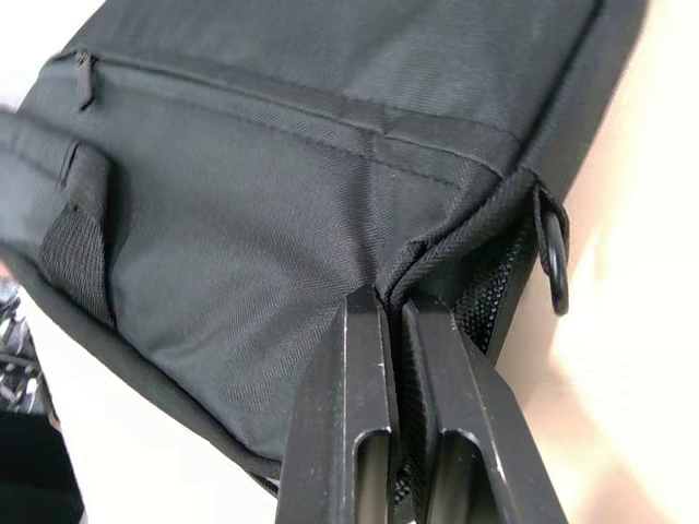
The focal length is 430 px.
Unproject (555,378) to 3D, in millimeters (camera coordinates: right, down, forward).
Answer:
(46, 26, 94)

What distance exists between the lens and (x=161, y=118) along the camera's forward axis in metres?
0.18

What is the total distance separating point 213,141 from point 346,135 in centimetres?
5.6

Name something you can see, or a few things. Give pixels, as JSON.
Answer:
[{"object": "small black ring", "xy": [553, 250]}]

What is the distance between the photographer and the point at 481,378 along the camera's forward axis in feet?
0.22

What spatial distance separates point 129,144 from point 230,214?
8.5 cm

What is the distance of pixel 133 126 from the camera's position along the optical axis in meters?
0.19

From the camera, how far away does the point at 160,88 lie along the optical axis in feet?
0.60

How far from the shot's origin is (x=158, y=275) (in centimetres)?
15.6

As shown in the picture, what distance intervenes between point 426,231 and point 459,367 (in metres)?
0.04

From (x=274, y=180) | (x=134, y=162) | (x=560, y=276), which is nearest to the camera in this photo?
(x=560, y=276)

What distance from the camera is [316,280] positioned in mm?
112

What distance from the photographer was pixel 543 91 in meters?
0.10

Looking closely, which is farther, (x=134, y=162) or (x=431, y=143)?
(x=134, y=162)

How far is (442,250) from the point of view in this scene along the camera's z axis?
0.09 metres

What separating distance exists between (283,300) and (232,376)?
28 millimetres

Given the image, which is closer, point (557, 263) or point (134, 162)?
point (557, 263)

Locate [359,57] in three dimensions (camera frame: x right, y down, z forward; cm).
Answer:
(0.3, -6.1, 12.8)
